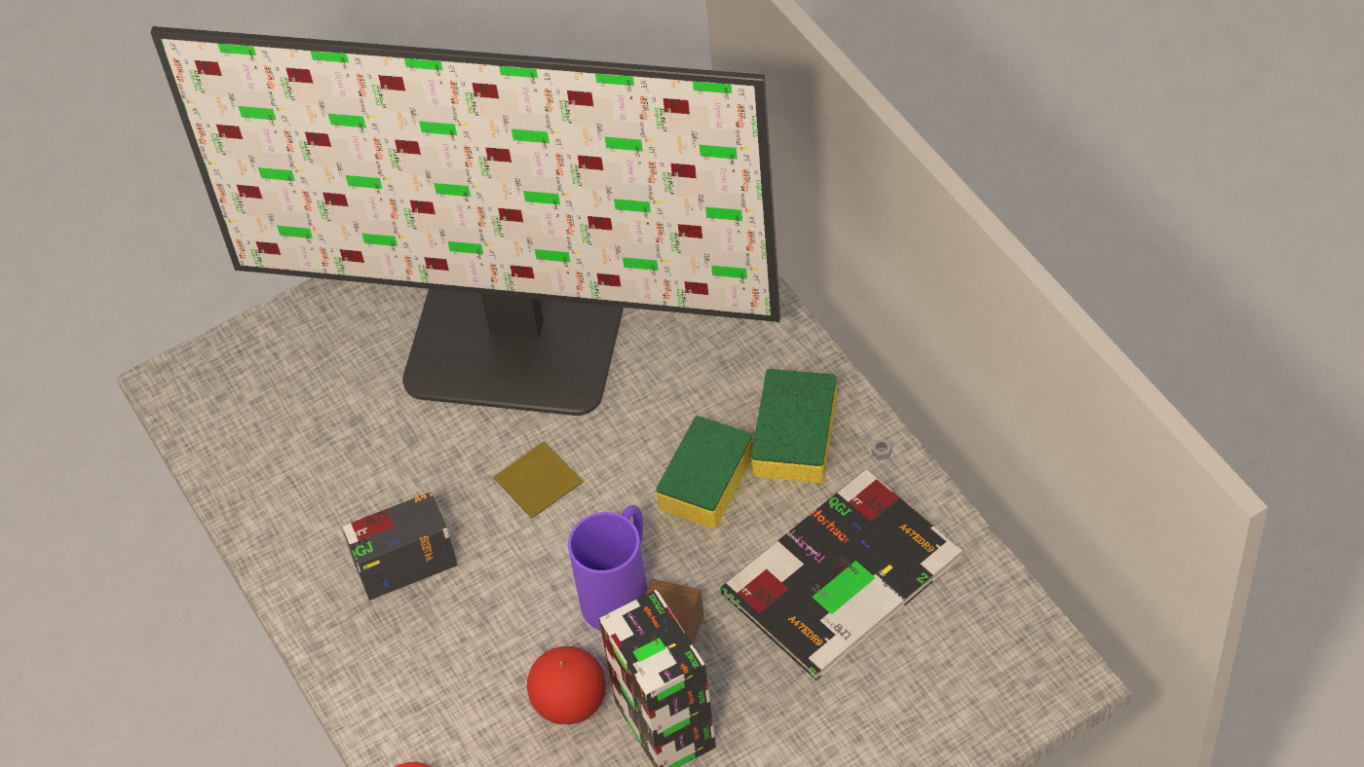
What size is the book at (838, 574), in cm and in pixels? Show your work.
Real span ≈ 20.5 cm
Edge pixels: (767, 635), (914, 510)
Span in the image = sqrt((914 - 767)^2 + (635 - 510)^2) = 193 px
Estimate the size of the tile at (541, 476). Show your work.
Real span ≈ 6.7 cm
Edge pixels: (512, 497), (563, 461)
Span in the image = sqrt((563 - 512)^2 + (497 - 461)^2) = 62 px
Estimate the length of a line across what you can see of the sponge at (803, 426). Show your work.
Real span ≈ 7.8 cm
Edge pixels: (757, 419), (831, 431)
Span in the image = sqrt((831 - 757)^2 + (431 - 419)^2) = 75 px
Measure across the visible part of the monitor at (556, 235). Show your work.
Real span ≈ 59.4 cm
Edge pixels: (213, 208), (776, 253)
Span in the image = sqrt((776 - 213)^2 + (253 - 208)^2) = 565 px
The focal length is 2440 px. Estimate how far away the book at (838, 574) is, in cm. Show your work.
Distance = focal length * real span / span in the image = 2440 * 20.5 / 193 = 259.2 cm
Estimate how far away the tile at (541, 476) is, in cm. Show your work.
Distance = focal length * real span / span in the image = 2440 * 6.7 / 62 = 263.7 cm
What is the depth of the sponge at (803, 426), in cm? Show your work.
Distance = focal length * real span / span in the image = 2440 * 7.8 / 75 = 253.8 cm
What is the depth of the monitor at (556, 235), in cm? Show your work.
Distance = focal length * real span / span in the image = 2440 * 59.4 / 565 = 256.5 cm
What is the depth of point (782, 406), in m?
2.538
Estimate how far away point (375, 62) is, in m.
2.310
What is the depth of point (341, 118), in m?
2.386
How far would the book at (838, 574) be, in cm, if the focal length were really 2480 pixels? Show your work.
Distance = focal length * real span / span in the image = 2480 * 20.5 / 193 = 263.4 cm
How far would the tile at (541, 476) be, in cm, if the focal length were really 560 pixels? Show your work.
Distance = focal length * real span / span in the image = 560 * 6.7 / 62 = 60.5 cm
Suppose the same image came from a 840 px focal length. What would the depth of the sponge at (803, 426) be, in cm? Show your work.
Distance = focal length * real span / span in the image = 840 * 7.8 / 75 = 87.4 cm
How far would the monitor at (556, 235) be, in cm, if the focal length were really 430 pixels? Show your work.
Distance = focal length * real span / span in the image = 430 * 59.4 / 565 = 45.2 cm
